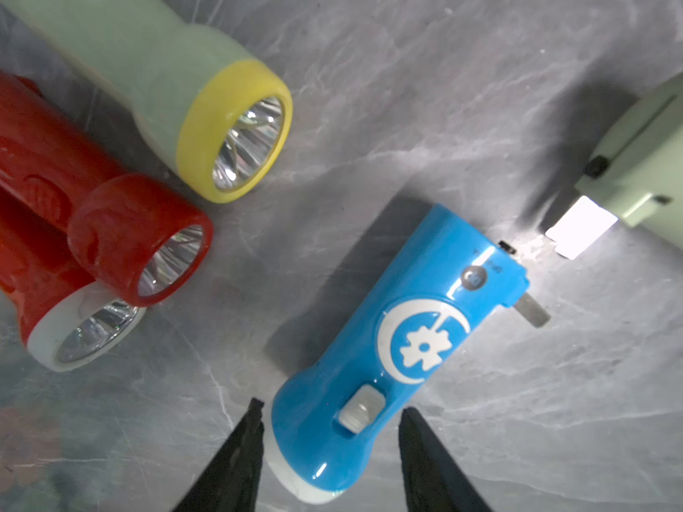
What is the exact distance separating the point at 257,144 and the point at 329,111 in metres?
0.03

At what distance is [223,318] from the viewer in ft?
0.50

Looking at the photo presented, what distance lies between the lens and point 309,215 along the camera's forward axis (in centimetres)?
12.8

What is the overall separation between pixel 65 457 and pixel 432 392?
0.29 metres

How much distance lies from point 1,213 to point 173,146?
4.27 inches

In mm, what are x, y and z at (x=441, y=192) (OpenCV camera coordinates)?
(39, -23, 115)

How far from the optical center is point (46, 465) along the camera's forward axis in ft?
0.76

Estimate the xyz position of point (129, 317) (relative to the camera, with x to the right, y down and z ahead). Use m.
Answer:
(-0.118, 0.032, 0.159)

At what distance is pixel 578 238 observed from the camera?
109 mm

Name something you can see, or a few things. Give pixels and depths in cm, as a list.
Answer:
- desk (520,446): 13.7 cm
- blue flashlight (407,320): 9.7 cm
- plug (533,312): 11.9 cm

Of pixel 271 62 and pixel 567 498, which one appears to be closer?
pixel 271 62

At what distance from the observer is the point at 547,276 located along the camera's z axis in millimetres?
115

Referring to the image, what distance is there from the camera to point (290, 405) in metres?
0.11

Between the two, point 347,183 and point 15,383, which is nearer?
point 347,183

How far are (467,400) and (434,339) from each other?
6.2 centimetres

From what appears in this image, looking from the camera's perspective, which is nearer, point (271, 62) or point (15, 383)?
point (271, 62)

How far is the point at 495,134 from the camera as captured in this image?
0.346 feet

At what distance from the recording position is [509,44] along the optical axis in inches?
3.85
